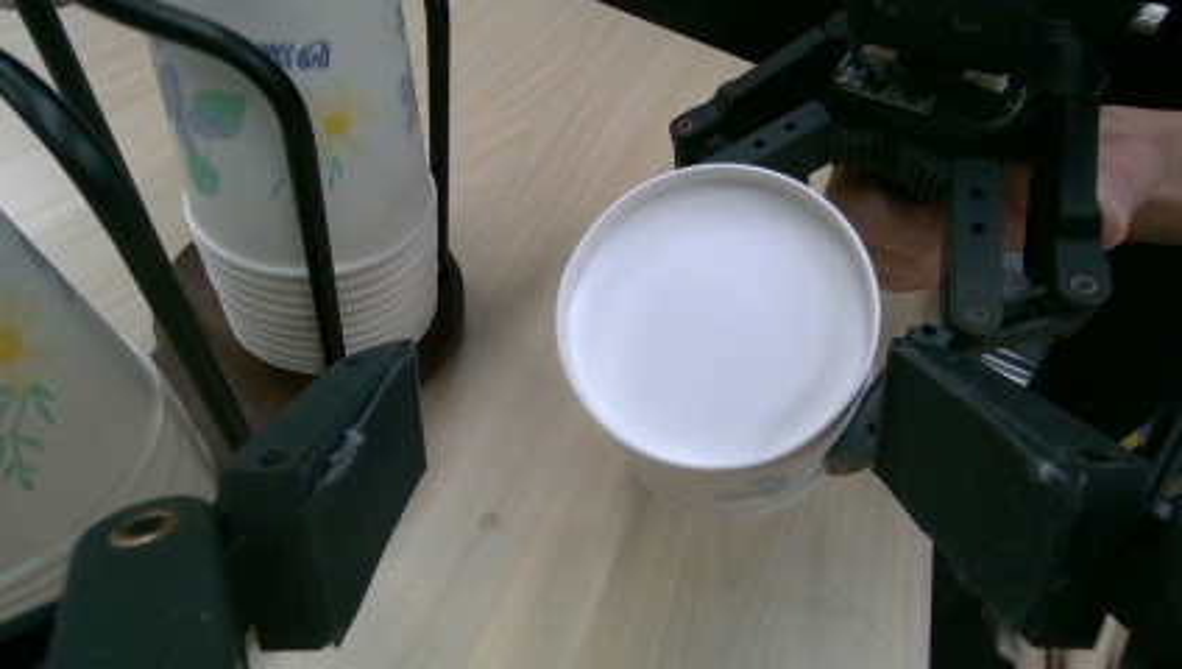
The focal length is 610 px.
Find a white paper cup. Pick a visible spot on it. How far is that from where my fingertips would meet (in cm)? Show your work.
Where the fingertips would meet: at (643, 374), depth ≈ 11.4 cm
White paper cup: at (720, 288), depth ≈ 10.4 cm
Ahead = object depth - fingertip depth = 10.4 - 11.4 = -1.0 cm
Right of the fingertips ≈ 1.2 cm
Down from the fingertips ≈ -1.5 cm
Total distance = √(ahead² + right² + down²) = √((-1.0)² + 1.2² + (-1.5)²) = 2.2 cm
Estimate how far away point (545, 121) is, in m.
0.348
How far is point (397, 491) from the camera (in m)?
0.085
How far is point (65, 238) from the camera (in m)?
0.231
